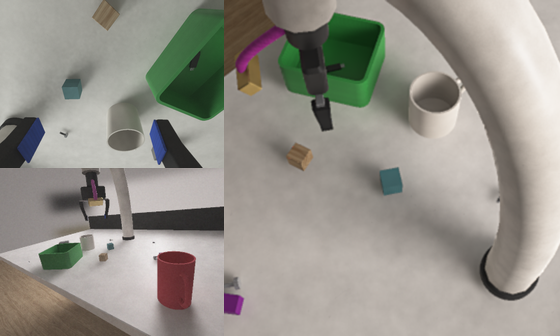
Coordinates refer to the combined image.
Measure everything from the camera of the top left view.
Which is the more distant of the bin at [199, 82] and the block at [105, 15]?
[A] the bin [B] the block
A
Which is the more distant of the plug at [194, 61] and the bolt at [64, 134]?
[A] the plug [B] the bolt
B
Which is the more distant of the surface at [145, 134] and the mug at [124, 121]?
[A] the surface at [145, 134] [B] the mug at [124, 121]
A
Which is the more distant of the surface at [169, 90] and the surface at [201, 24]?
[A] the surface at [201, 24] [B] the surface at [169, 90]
B
